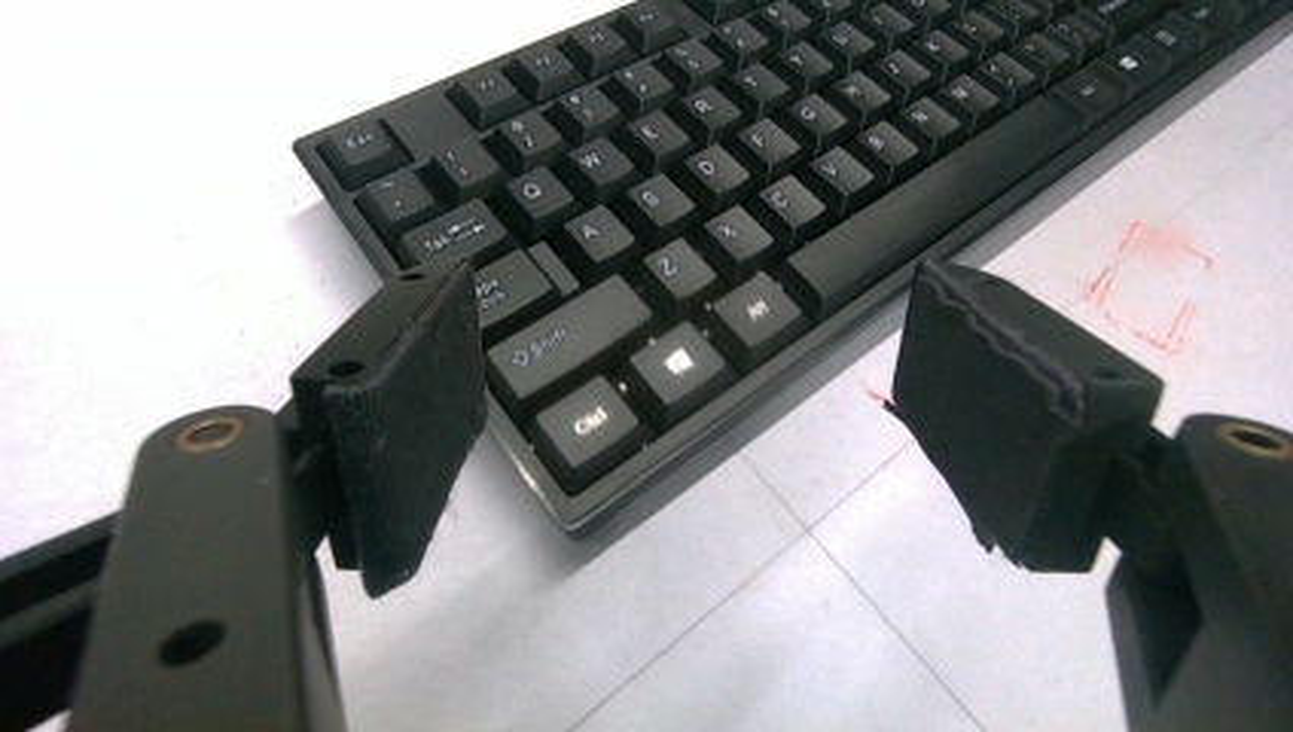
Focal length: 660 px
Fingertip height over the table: 5.1cm
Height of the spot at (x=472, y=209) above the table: 2.0cm
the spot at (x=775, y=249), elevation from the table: 1.6cm
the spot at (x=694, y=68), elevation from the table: 2.1cm
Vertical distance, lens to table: 14.2cm
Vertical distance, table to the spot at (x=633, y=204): 1.9cm
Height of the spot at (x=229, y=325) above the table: 0.0cm
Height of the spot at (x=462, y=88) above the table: 2.0cm
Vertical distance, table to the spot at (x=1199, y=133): 0.0cm
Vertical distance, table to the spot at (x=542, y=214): 2.0cm
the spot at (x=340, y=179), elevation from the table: 1.7cm
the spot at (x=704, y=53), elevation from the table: 2.1cm
